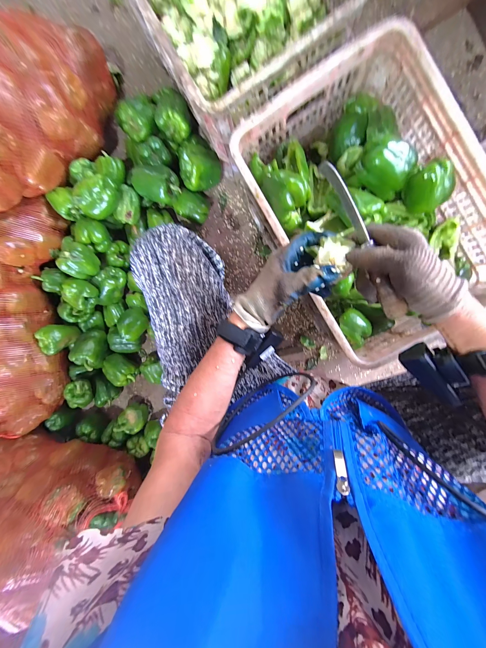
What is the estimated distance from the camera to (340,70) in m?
0.437

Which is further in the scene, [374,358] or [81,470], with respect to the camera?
[81,470]

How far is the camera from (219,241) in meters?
0.750

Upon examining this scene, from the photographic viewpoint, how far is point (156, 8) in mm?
534

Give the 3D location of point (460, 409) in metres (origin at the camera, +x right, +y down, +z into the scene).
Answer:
(0.275, 0.108, 0.302)

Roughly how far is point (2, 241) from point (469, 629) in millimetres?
972

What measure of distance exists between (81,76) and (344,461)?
98.3 centimetres

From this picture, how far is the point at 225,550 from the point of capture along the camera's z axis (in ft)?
0.539

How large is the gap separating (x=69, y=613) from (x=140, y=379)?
0.745 meters

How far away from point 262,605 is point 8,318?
0.855 m

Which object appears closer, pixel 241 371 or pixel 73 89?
pixel 241 371

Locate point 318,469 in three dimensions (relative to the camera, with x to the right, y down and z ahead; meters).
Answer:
(0.063, 0.121, 0.200)

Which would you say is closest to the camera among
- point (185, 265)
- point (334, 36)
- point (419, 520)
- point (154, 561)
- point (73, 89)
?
point (154, 561)

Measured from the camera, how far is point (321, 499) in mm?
177

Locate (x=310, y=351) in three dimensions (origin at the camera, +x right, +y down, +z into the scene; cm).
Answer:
(21.0, 8.5, 74.4)

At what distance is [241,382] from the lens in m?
0.393

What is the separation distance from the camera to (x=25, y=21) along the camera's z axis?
22.93 inches

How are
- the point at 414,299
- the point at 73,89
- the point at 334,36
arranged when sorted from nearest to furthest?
the point at 414,299 → the point at 334,36 → the point at 73,89

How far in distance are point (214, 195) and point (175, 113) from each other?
0.675 feet

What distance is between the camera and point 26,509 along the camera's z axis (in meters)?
0.584

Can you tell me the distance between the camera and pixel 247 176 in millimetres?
449

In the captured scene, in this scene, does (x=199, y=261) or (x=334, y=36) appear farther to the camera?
(x=334, y=36)

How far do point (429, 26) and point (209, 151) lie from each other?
56.1 centimetres
